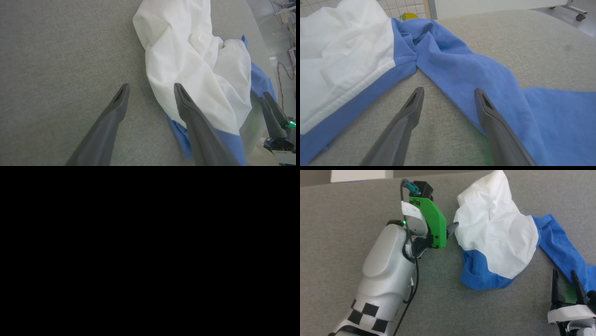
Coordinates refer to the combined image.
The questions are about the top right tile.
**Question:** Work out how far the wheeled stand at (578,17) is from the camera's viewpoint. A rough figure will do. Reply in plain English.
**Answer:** Estimated at 1029 mm.

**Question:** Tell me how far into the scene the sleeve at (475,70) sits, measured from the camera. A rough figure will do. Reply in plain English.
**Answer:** The sleeve at (475,70) sits about 133 mm away.

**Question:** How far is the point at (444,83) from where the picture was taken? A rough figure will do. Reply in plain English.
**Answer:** It's 149 mm away.

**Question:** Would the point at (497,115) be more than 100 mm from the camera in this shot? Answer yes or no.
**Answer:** no

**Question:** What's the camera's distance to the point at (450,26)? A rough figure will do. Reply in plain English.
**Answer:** Roughly 276 mm.

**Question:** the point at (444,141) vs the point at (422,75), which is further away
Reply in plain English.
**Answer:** Farther: the point at (422,75)

